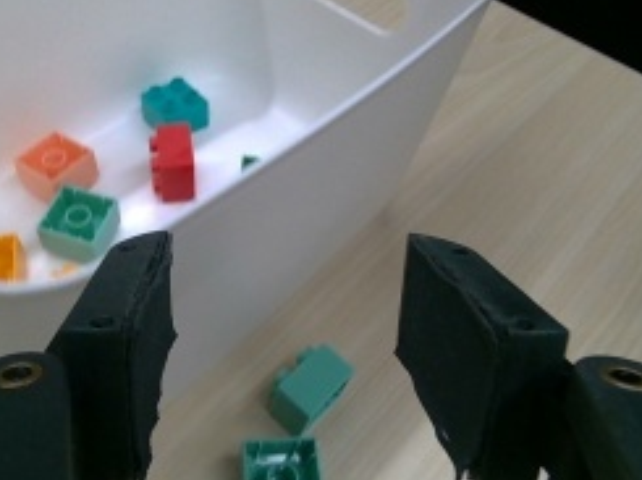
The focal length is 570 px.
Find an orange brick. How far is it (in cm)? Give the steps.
Position in the image: (58, 163)
Edges: (18, 177), (93, 153)
Apparent size = √((93 − 18)² + (177 − 153)²) = 79 px
True size ≈ 4.3 cm
Distance = focal length × true size / apparent size = 570 × 4.3 / 79 = 31.0 cm
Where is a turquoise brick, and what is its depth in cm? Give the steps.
Position in the image: (77, 232)
Edges: (64, 255), (94, 194)
Apparent size = √((94 − 64)² + (255 − 194)²) = 68 px
True size ≈ 3.6 cm
Distance = focal length × true size / apparent size = 570 × 3.6 / 68 = 30.2 cm
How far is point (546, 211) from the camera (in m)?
0.359
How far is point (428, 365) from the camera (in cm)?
9.5
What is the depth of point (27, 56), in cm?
29.2
